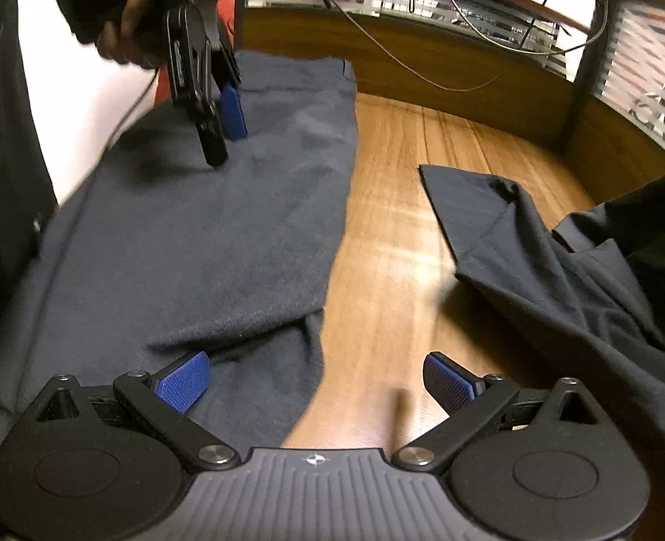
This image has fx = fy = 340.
Depth comparison of the surface at column 422, row 218 and the surface at column 222, row 376: the farther is the surface at column 422, row 218.
From the viewpoint of this photo, the surface at column 283, row 395 is 162 mm away.
The front-to-back separation from the surface at column 111, row 310 back to the surface at column 315, row 137 is 110 mm.
